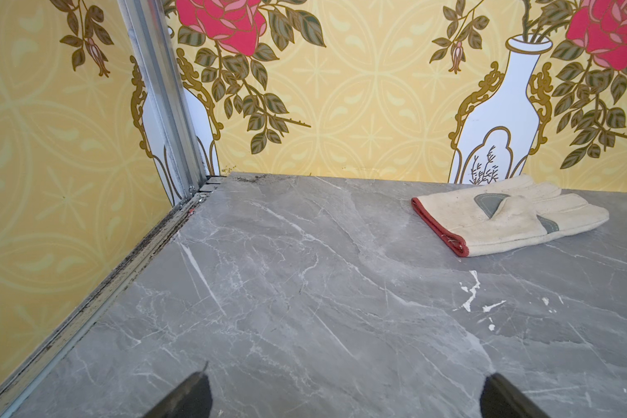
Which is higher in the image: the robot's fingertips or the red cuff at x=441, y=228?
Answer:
the red cuff at x=441, y=228
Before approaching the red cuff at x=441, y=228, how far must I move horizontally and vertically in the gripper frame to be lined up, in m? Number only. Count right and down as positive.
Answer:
[0.131, 0.075]
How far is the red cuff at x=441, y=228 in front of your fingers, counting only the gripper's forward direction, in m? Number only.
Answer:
0.264
